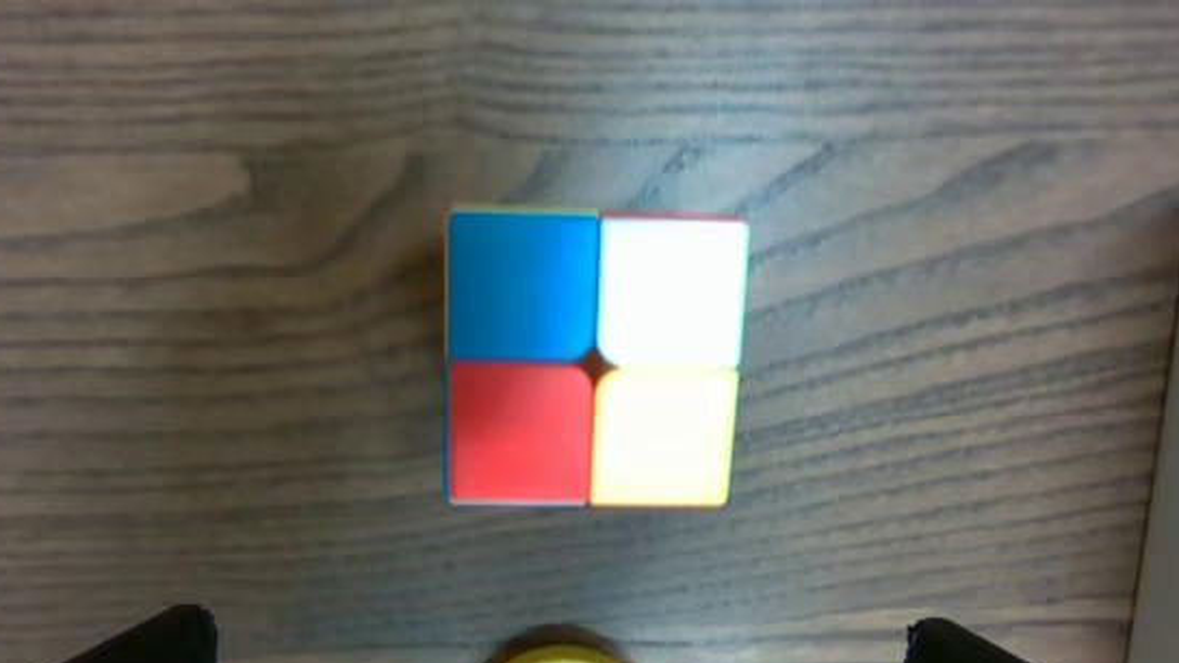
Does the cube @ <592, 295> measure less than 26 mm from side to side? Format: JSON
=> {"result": false}
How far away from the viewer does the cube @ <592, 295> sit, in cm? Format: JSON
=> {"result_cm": 11.5}
